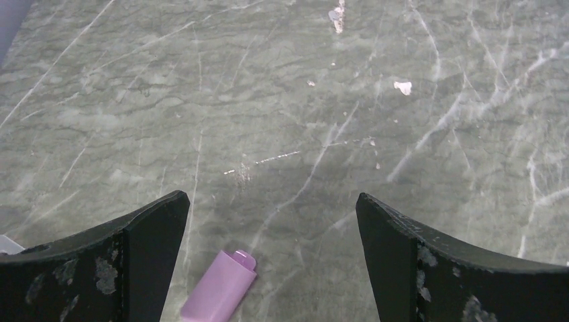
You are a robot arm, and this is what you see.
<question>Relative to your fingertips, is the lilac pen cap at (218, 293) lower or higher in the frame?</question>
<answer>lower</answer>
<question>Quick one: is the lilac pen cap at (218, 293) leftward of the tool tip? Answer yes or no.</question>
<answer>yes</answer>
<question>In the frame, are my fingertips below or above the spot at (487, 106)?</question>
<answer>below</answer>
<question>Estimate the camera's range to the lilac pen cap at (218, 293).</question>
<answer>14.7 cm</answer>
